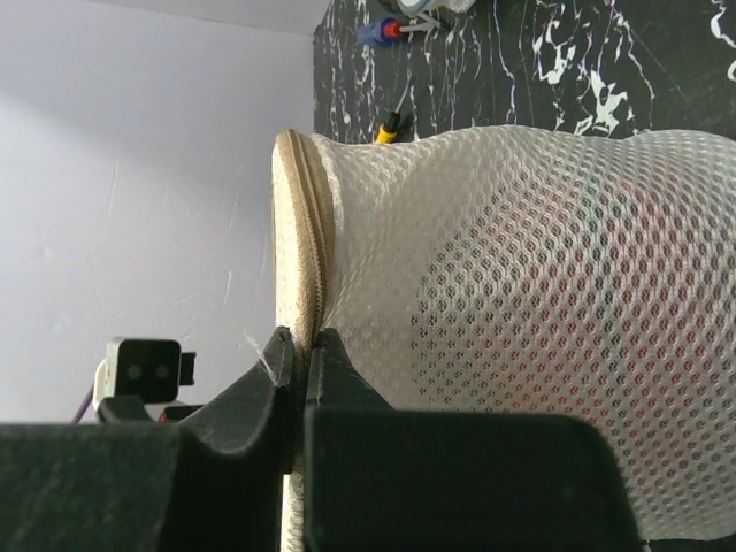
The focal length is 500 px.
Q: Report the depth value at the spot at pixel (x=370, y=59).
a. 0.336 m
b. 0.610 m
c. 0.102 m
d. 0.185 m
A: b.
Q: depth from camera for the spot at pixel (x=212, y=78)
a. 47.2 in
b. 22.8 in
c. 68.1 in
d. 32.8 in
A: d.
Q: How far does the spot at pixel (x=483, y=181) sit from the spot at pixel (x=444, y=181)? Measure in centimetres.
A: 1.3 cm
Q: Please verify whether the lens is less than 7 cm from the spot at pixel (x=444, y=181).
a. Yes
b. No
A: b.
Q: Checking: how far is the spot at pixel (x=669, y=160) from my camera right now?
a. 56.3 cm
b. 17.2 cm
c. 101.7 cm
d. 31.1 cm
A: b.
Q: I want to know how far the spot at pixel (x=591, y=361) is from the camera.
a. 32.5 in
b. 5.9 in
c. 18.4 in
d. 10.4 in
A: b.
